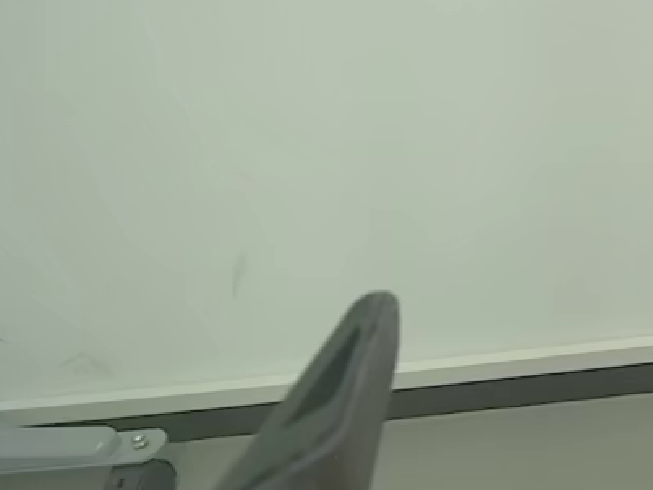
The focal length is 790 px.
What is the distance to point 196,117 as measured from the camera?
0.715 m

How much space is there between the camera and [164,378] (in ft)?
2.784

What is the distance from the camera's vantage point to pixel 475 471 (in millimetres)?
734

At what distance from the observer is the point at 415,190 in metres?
0.705

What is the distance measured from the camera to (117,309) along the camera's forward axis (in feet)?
2.692

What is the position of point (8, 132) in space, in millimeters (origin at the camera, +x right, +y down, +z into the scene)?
(-258, -94, 757)

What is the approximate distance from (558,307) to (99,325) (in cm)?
44.3

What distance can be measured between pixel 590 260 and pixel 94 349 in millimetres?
494

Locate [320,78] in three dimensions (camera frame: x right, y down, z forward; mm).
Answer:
(-1, -137, 678)

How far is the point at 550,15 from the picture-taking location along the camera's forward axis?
0.613 metres

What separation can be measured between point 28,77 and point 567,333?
1.699ft

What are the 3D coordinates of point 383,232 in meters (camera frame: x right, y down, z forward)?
(0.054, -0.011, 0.729)

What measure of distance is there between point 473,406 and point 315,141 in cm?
31.3

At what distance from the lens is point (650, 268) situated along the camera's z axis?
69.0 cm

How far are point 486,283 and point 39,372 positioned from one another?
460mm

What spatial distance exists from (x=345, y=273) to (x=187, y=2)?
0.858ft

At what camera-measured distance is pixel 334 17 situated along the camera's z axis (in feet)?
2.140

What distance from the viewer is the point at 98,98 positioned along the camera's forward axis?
726 millimetres
